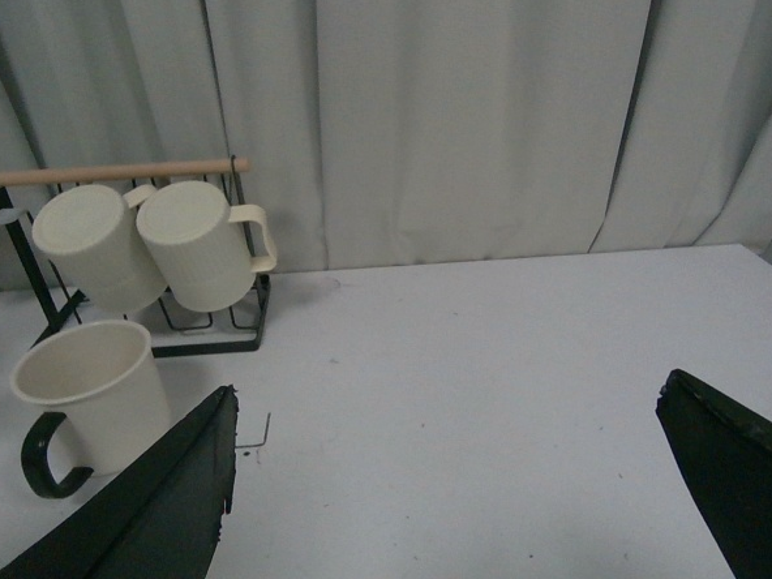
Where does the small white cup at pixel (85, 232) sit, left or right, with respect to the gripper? From what I can see, left.
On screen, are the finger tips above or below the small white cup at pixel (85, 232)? The finger tips appear below the small white cup at pixel (85, 232) in the picture.
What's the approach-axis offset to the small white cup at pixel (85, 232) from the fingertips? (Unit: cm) Close to 30.4 cm.
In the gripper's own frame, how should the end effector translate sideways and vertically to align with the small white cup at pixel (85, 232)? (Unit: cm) Move the gripper 25.4 cm left and 11.3 cm down.
